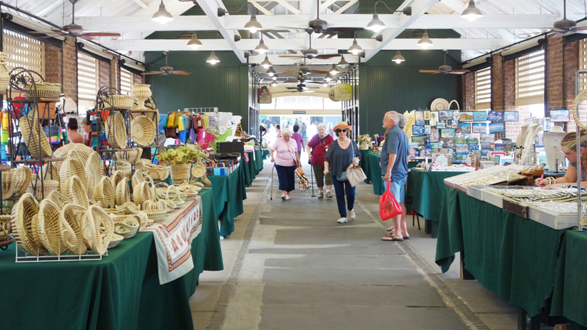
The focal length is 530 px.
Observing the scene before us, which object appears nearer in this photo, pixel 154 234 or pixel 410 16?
pixel 154 234

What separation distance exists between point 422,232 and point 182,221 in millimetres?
4169

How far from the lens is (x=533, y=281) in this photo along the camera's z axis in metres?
2.96

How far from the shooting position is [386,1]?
699 inches

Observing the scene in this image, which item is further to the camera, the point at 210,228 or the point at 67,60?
the point at 67,60

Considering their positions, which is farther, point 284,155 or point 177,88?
point 177,88

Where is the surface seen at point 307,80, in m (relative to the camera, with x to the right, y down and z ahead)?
(0.64, -3.79, 23.75)

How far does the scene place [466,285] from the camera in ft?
14.5

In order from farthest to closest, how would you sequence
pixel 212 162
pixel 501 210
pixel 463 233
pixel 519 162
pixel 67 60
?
pixel 67 60
pixel 212 162
pixel 519 162
pixel 463 233
pixel 501 210

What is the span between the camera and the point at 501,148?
1077 centimetres

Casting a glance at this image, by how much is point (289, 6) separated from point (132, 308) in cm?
1164

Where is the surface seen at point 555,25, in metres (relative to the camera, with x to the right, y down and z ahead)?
(3.88, -2.06, 7.86)

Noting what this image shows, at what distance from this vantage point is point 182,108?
17891 millimetres

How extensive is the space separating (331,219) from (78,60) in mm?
8144

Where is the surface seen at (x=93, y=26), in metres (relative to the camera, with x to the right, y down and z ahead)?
(-4.16, -2.87, 11.05)

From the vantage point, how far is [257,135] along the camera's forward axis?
20.3 meters

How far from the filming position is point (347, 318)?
3.66 m

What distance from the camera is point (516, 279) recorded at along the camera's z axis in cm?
318

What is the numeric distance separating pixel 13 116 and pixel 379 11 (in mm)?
15754

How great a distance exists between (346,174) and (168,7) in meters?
10.2

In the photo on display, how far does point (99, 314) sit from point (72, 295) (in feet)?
0.43

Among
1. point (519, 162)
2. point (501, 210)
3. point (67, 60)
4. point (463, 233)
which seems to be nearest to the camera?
point (501, 210)

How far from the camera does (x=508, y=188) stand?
12.8 feet
